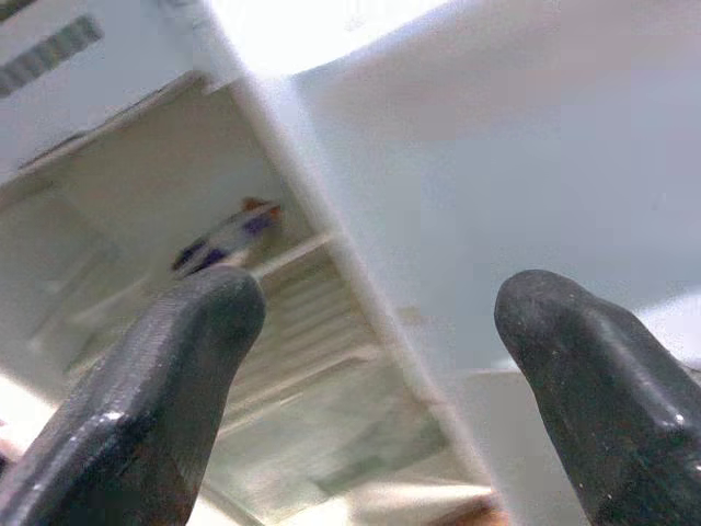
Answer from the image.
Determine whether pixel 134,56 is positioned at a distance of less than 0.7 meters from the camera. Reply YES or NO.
YES
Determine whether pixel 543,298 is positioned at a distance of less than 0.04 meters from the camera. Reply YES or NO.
NO
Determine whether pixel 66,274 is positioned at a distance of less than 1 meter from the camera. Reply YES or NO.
YES
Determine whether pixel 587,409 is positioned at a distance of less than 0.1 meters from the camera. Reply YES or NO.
YES
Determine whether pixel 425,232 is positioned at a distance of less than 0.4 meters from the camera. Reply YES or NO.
YES
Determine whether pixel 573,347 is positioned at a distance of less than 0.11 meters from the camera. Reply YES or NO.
YES
